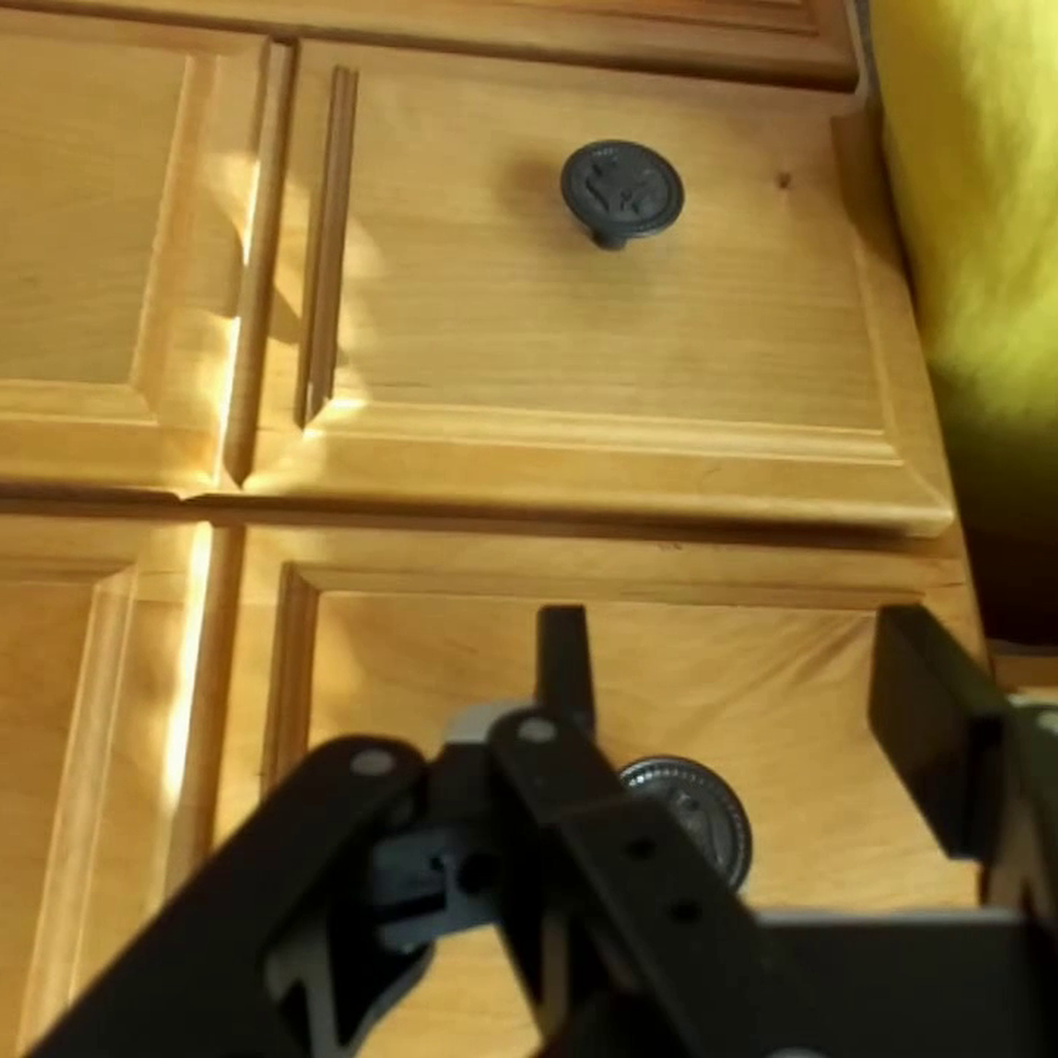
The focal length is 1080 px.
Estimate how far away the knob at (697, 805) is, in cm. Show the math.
True size ~ 2.6 cm
Edges: (649, 757), (751, 859)
Size in the image = sqrt((751 - 649)**2 + (859 - 757)**2) = 144 px
Distance from the camera = focal length * true size / size in the image = 1080 * 2.6 / 144 = 19.5 cm
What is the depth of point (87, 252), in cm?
25.9
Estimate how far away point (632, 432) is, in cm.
26.1
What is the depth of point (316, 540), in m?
0.24
